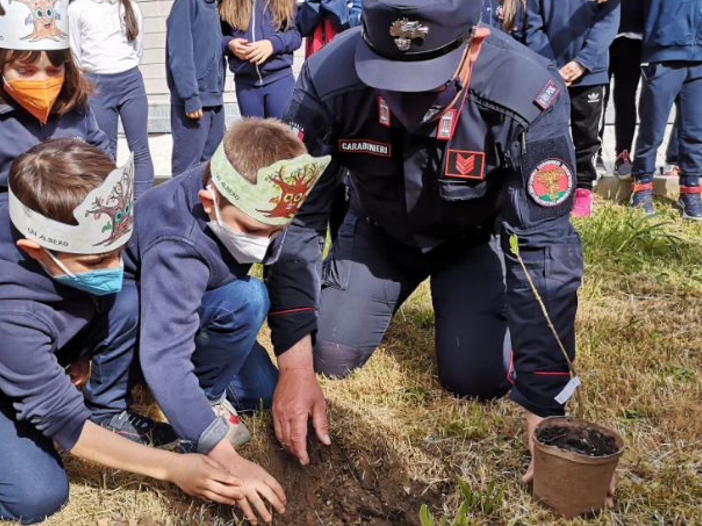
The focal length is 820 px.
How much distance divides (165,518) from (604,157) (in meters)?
6.33

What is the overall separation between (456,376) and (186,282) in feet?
4.00

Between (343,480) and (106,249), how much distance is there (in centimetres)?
107

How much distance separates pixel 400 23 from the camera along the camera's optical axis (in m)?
2.24

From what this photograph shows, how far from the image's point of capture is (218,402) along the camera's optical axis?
282 cm

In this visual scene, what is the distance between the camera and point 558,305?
2394mm

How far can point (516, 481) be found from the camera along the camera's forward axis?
8.25ft

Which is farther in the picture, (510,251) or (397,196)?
(397,196)

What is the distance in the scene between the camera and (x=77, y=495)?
8.28ft

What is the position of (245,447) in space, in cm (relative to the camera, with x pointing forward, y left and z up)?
(275, 35, -62)

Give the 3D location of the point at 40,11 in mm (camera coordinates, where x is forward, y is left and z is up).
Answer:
(2937, 1129, 915)

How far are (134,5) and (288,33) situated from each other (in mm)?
1041

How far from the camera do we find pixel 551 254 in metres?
2.39

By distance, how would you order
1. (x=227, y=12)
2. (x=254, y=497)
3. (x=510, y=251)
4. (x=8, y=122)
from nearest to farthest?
1. (x=254, y=497)
2. (x=510, y=251)
3. (x=8, y=122)
4. (x=227, y=12)

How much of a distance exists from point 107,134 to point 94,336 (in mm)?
2433

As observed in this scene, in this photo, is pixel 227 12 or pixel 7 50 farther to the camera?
pixel 227 12

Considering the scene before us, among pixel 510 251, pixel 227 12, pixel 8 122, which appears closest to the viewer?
pixel 510 251

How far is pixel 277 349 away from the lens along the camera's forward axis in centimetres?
276

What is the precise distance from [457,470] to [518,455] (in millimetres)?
206

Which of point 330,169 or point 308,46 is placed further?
point 308,46

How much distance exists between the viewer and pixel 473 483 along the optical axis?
254 cm

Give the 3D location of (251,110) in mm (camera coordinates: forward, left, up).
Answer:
(5682, 693, 1059)

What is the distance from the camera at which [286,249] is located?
285 cm
